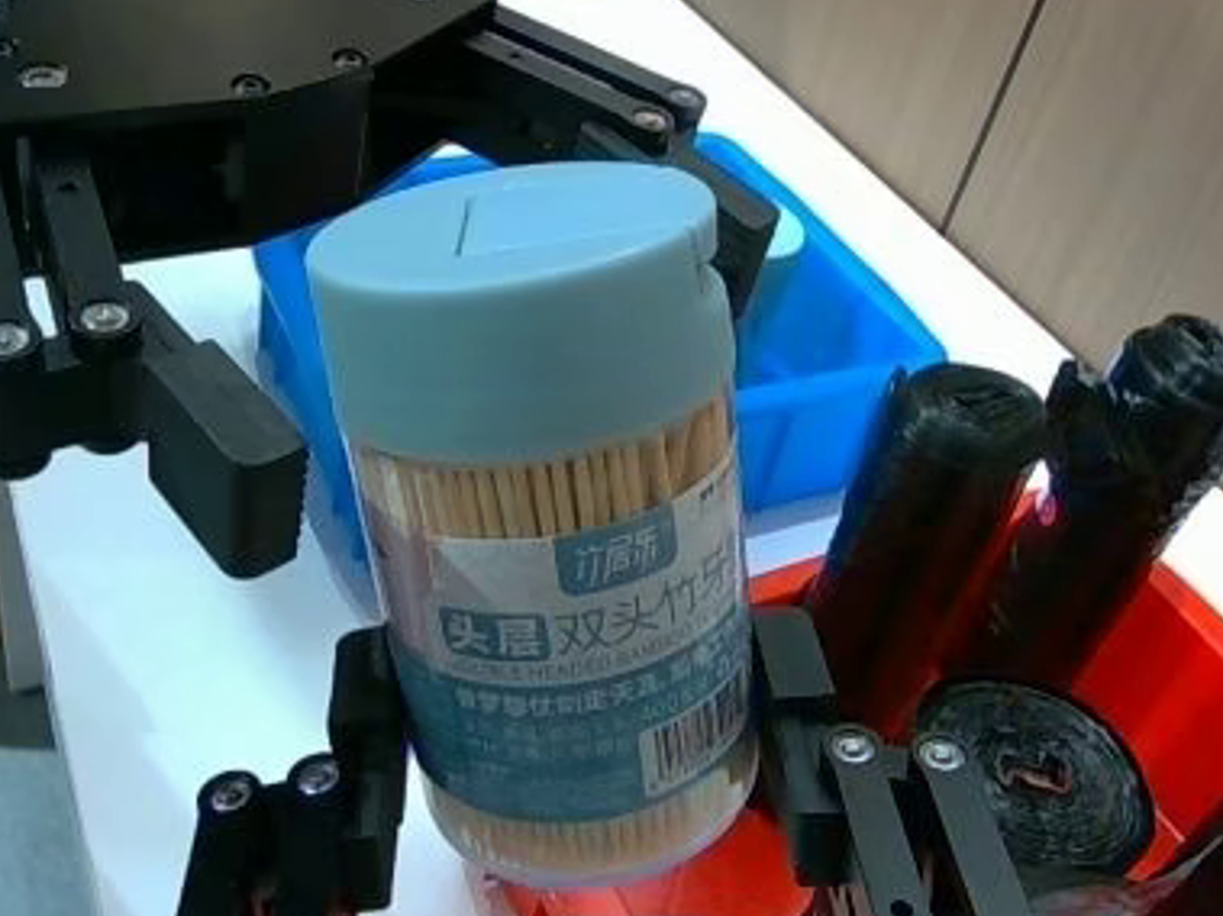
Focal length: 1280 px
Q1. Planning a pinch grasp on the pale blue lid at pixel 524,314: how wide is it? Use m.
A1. 0.04 metres

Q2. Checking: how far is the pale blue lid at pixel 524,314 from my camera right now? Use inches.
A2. 5 inches

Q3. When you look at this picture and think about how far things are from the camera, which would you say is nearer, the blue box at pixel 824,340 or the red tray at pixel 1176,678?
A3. the red tray

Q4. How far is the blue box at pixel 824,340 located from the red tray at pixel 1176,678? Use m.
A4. 0.19 metres

